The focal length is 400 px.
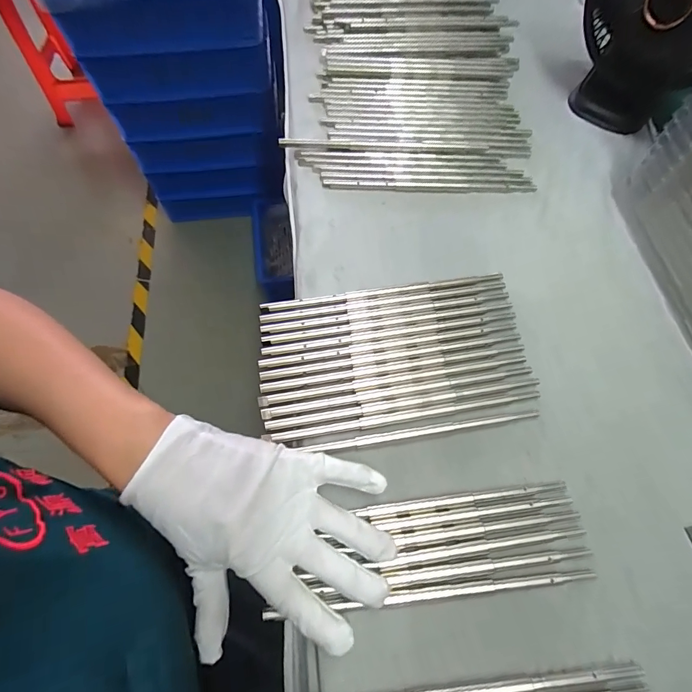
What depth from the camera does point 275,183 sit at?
47.63 inches

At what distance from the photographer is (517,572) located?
0.259m

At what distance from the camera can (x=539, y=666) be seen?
0.787 ft

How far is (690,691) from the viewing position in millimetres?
234

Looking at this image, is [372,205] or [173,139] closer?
[372,205]

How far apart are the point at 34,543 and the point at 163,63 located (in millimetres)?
1050

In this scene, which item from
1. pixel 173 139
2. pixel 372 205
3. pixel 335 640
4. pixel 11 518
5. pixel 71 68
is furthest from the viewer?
pixel 71 68

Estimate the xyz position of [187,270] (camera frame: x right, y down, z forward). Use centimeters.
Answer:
(-61.8, -29.3, 156.2)

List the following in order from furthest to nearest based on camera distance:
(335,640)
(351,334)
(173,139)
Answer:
(173,139) > (351,334) > (335,640)

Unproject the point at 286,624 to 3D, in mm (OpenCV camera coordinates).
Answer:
(-43, 202, 289)

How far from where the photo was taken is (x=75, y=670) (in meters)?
0.169

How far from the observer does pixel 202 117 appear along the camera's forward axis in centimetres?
102.6

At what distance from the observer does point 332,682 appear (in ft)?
0.779

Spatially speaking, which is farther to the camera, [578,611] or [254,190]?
[254,190]

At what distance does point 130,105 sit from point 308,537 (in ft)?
3.704

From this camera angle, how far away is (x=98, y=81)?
36.53 inches

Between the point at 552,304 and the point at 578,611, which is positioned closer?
the point at 578,611

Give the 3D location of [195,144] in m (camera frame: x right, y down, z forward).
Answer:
(-0.407, -0.543, 1.083)

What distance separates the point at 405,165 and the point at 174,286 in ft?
4.600

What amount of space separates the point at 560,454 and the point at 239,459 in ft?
0.750

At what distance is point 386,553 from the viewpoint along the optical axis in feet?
0.826

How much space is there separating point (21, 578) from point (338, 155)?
0.404 metres

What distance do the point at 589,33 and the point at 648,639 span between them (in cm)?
54.0
